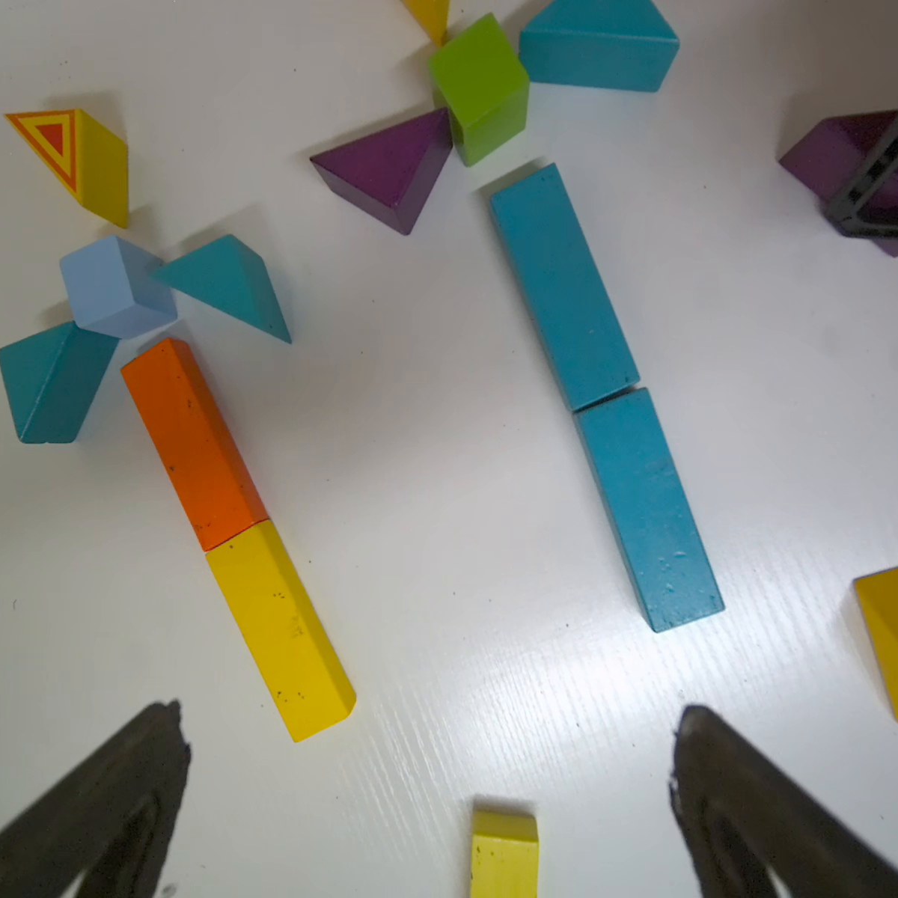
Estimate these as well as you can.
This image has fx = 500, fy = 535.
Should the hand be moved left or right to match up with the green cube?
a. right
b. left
a.

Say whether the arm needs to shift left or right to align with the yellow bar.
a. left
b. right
a.

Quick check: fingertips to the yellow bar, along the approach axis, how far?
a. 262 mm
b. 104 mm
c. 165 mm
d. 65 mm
b.

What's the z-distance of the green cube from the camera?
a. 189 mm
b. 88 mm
a.

